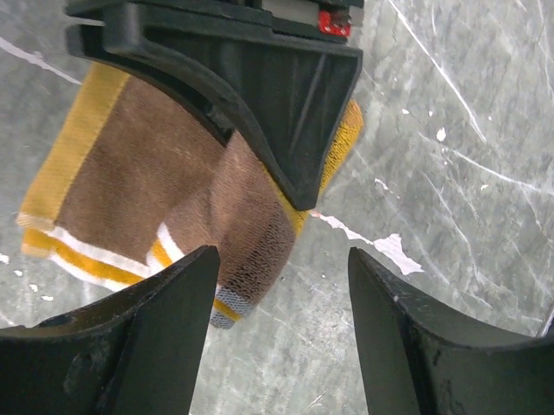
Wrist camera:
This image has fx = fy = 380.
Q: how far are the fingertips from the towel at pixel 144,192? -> 8.7 cm.
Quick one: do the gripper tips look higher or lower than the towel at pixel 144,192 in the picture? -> Lower.
